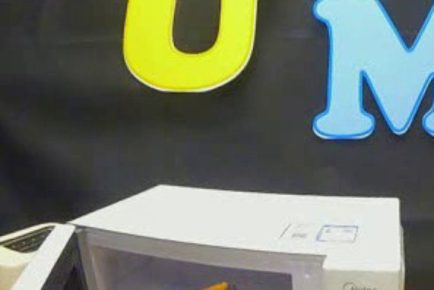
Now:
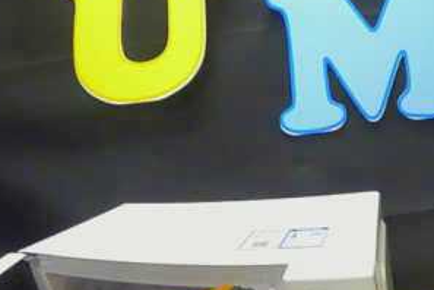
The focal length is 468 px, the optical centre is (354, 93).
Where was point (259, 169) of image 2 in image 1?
[287, 166]
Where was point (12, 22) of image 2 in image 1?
[62, 1]
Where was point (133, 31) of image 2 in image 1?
[184, 24]
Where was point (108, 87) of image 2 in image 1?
[155, 73]
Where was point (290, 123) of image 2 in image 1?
[322, 127]
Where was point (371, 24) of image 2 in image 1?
[408, 44]
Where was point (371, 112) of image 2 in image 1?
[398, 125]
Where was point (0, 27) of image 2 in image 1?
[50, 4]
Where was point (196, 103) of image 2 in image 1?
[236, 98]
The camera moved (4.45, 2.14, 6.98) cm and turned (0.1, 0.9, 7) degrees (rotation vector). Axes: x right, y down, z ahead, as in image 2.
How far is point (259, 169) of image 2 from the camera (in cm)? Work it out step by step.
In image 1: (287, 166)
Lens distortion: too large to triangulate
Depth by eye ≈ 76.0 cm
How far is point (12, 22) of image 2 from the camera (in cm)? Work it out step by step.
In image 1: (62, 1)
Lens distortion: too large to triangulate
Depth by eye ≈ 77.3 cm
